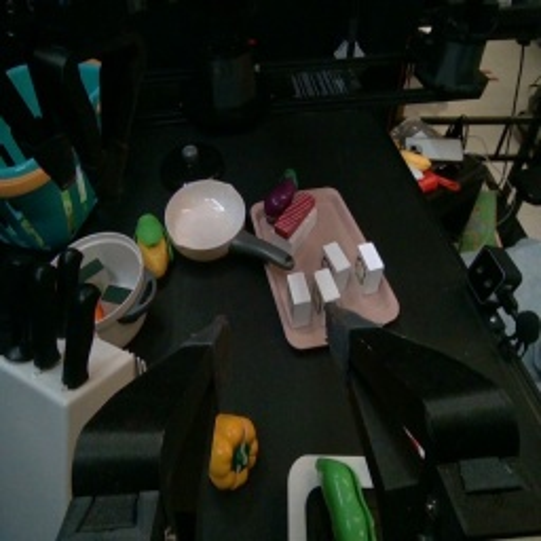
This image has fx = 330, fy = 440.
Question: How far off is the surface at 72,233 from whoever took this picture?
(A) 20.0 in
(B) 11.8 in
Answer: (A) 20.0 in

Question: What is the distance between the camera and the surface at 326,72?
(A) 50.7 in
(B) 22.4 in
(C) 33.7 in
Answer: (C) 33.7 in

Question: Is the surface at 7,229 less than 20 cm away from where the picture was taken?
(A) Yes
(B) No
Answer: (B) No

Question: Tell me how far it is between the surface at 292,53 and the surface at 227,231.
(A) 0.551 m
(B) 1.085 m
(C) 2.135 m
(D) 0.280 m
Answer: (A) 0.551 m

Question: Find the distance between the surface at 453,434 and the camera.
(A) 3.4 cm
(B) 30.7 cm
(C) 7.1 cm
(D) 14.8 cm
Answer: (C) 7.1 cm

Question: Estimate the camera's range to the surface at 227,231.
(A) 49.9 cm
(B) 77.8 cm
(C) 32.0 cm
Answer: (A) 49.9 cm

